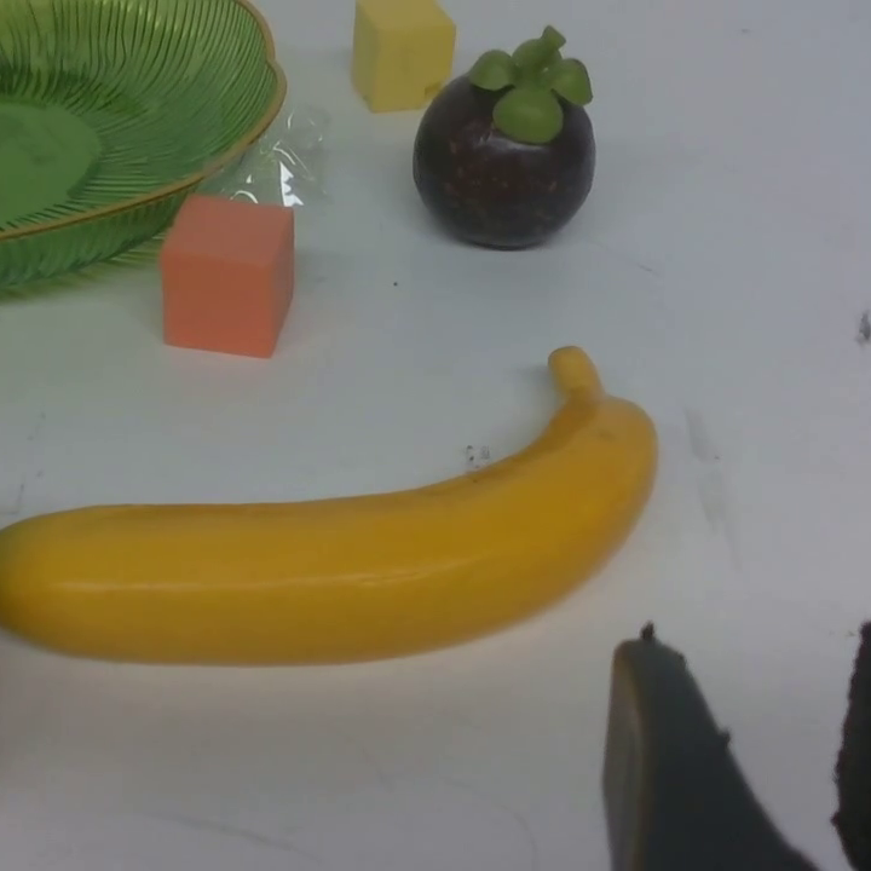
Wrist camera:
What width must the gripper clear to close on the mangosteen seen at 502,143 (millimeters)?
Answer: 68
what is distance of the banana seen at 379,576 to the camera
(in millimeters)
Answer: 255
How far is the banana seen at 379,576 located from the mangosteen seen at 502,143 (millimeters)?
Answer: 183
